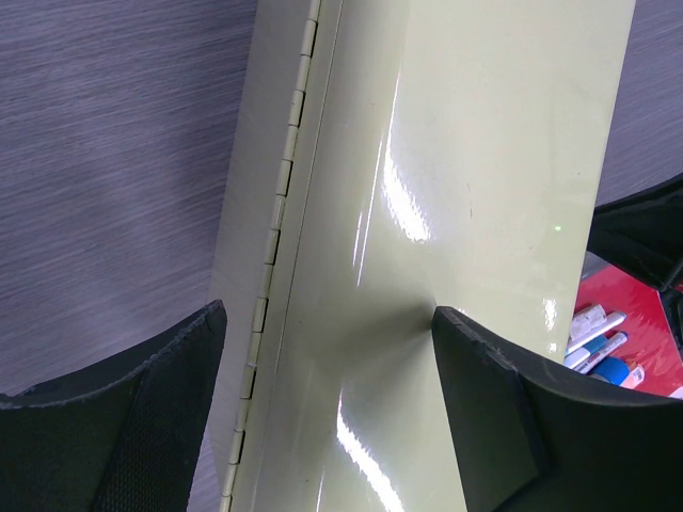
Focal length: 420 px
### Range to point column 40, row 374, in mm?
approx. 273 mm

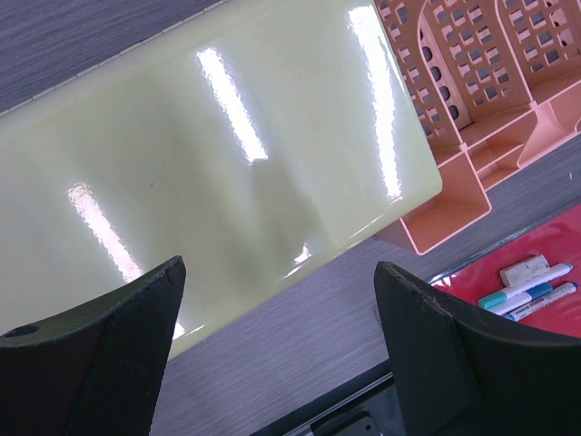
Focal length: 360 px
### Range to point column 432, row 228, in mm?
approx. 351 mm

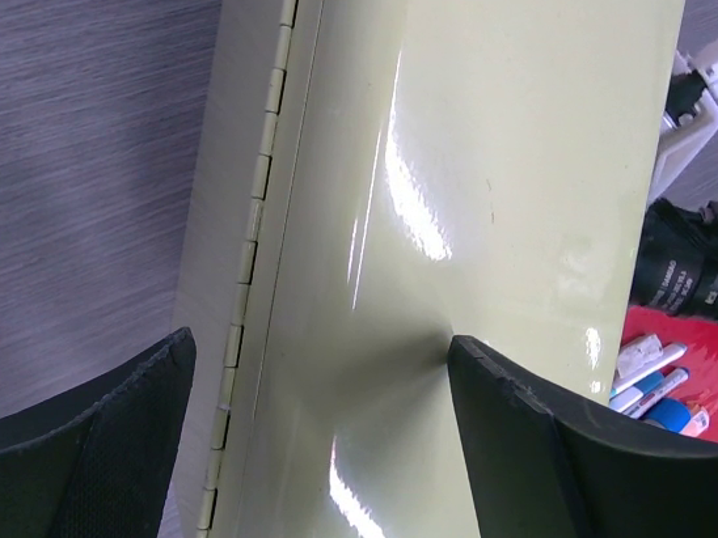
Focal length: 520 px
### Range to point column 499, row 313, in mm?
approx. 162 mm

